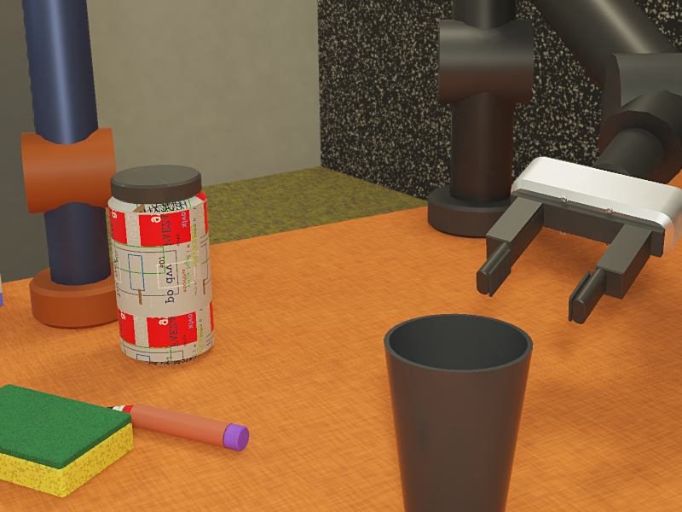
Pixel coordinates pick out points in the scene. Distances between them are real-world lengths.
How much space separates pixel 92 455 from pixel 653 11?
2.886 m

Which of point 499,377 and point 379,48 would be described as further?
point 379,48

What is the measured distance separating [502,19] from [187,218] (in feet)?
1.555

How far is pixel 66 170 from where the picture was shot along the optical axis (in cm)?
87.4

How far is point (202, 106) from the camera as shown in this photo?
4.460 meters

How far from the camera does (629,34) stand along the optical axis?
2.883 feet

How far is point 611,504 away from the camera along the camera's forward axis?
0.631m

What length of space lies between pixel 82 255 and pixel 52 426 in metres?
0.254

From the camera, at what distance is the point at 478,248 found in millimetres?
1107

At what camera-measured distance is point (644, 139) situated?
791 millimetres

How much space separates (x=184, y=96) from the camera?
4401 millimetres

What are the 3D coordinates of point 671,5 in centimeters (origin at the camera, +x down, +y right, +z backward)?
(-74.9, 98.9, -312.3)

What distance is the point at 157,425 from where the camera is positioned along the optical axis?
71.8 cm

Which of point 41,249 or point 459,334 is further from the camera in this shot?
point 41,249

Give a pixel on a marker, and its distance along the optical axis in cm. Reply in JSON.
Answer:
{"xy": [187, 426], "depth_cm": 70.7}

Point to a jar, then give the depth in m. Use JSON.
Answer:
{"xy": [161, 264], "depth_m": 0.802}

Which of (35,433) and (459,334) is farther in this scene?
(35,433)

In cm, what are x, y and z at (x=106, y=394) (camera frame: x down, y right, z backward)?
(10.4, -17.6, -78.6)

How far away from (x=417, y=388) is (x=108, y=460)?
0.235 meters
